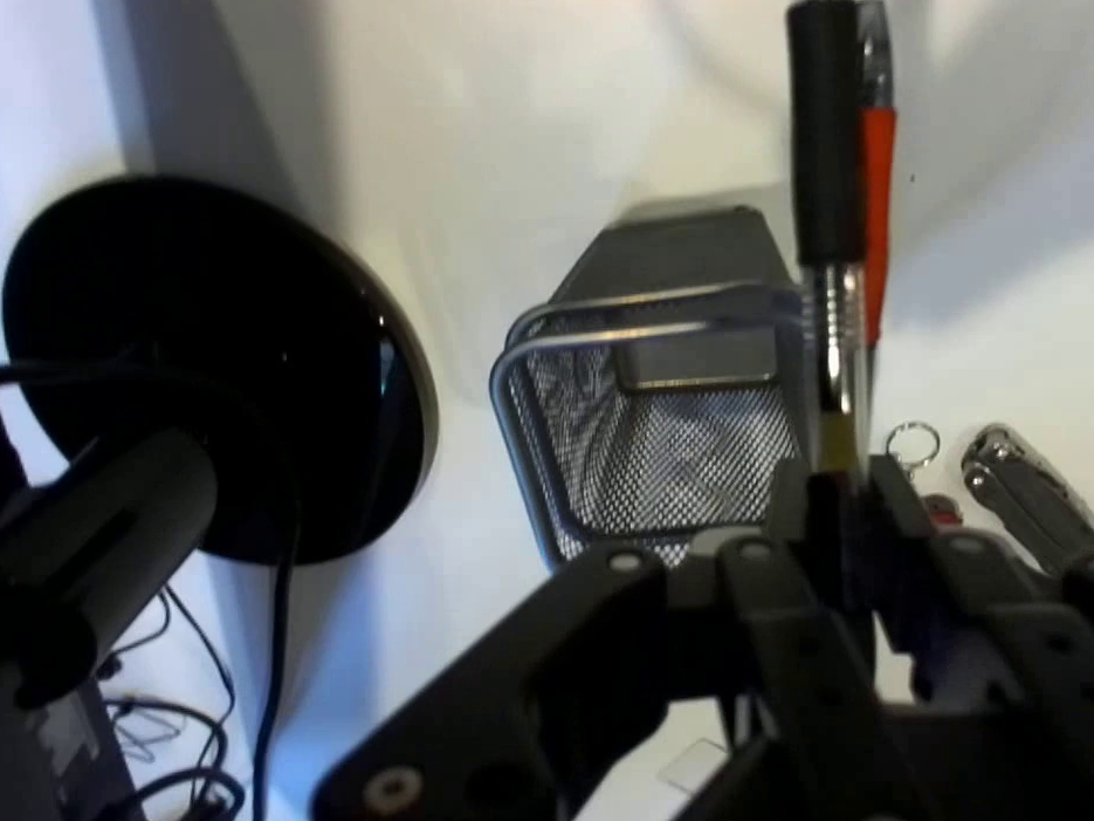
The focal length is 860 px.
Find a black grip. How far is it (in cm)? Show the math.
Location: (826, 224)
Edge pixels: (793, 132), (862, 130)
Size in the image = √((862 − 793)² + (132 − 130)²) = 69 px
True size ≈ 1.1 cm
Depth = focal length × true size / size in the image = 860 × 1.1 / 69 = 13.7 cm
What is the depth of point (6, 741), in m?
0.282
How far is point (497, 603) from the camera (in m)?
0.487
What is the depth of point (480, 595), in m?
0.485
